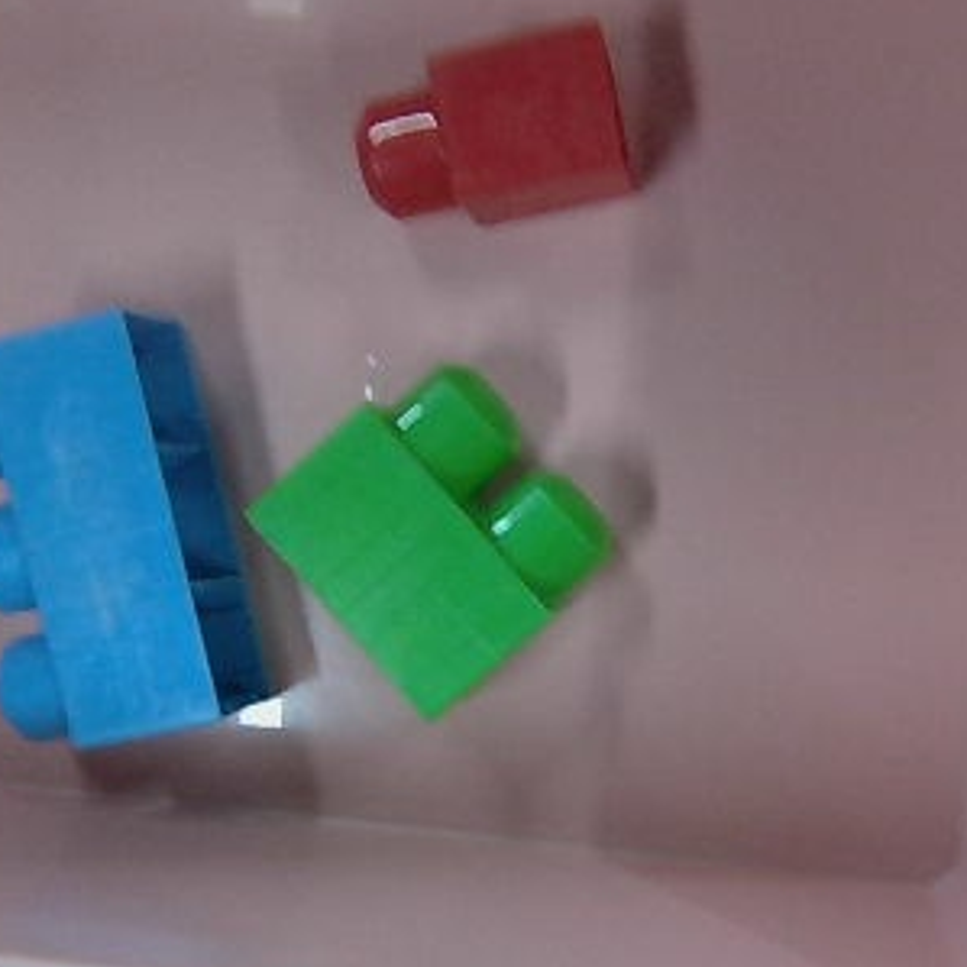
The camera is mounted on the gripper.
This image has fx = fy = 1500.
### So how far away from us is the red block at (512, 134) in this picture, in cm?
31.8

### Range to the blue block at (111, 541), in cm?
34.0

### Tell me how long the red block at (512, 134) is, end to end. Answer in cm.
5.7

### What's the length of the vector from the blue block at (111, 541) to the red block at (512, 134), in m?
0.127

